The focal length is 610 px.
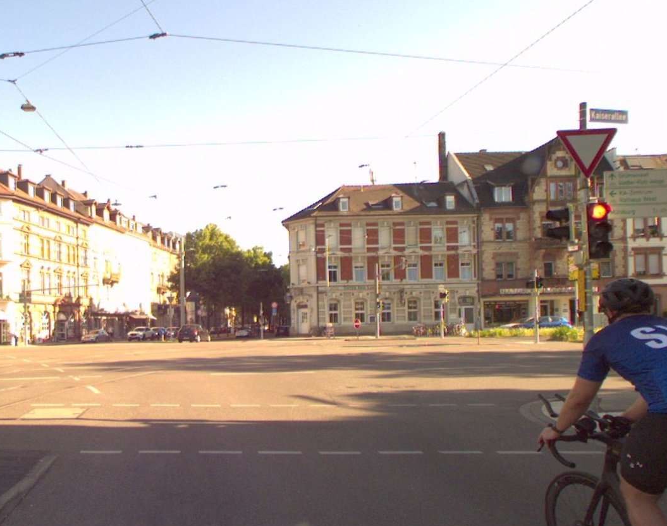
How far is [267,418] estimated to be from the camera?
29.8ft

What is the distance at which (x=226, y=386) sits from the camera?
1330cm

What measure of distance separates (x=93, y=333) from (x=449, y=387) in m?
55.5

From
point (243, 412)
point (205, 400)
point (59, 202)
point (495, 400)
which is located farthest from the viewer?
point (59, 202)

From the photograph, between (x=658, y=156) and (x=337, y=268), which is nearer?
(x=337, y=268)

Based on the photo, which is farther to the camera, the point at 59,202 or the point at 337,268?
the point at 59,202

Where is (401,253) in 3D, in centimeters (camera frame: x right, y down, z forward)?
(569, -74, 6149)

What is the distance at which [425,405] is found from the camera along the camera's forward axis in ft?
37.0

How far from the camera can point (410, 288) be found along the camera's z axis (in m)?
61.3

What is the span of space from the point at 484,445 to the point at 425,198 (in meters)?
57.8

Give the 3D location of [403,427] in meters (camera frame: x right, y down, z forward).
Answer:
(0.91, 2.27, 8.93)

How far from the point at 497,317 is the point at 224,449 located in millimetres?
64061

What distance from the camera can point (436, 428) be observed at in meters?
8.97

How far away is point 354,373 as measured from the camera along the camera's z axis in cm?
1694

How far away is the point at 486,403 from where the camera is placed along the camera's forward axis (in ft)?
38.7

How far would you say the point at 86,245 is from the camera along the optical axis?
70847 millimetres

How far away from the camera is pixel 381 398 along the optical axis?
12.0 m

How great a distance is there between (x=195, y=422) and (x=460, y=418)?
399 centimetres

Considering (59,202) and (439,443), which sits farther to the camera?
(59,202)

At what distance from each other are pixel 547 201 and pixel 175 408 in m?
59.2

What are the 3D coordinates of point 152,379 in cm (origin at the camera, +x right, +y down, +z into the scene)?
(-443, 282, 1445)

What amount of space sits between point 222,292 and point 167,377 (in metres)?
52.9

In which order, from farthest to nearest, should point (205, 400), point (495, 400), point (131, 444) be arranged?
point (495, 400) > point (205, 400) > point (131, 444)
